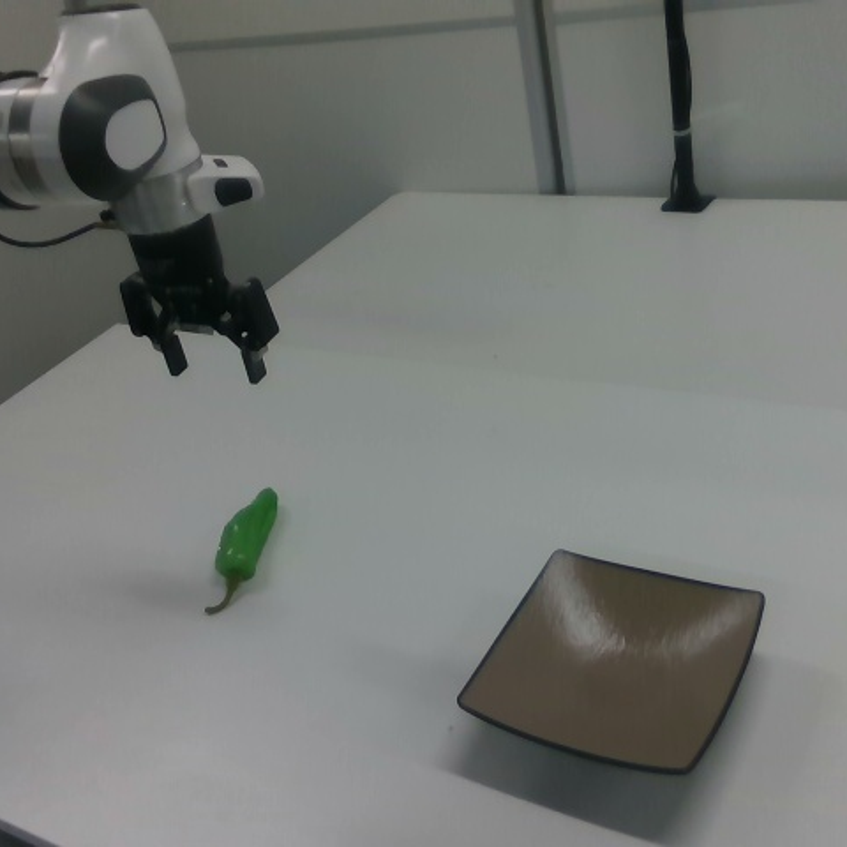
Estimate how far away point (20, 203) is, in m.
0.840
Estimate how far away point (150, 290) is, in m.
1.008
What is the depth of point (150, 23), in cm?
86.5
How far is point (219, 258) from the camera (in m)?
0.980
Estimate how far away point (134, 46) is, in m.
0.847
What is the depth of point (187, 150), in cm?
91.4
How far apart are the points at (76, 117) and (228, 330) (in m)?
0.257
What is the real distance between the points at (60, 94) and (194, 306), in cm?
24.1
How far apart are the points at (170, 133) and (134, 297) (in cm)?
18.8
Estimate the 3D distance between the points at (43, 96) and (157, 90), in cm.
10.1
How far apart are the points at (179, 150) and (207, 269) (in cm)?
10.9
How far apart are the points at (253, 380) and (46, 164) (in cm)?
29.6
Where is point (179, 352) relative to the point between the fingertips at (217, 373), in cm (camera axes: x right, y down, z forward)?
-4.1, -2.2, 1.0
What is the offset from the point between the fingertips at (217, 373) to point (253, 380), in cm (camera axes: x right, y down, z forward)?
4.0, 0.8, -2.9
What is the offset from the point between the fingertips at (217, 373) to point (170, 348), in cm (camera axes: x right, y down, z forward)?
-4.6, -2.4, -0.3
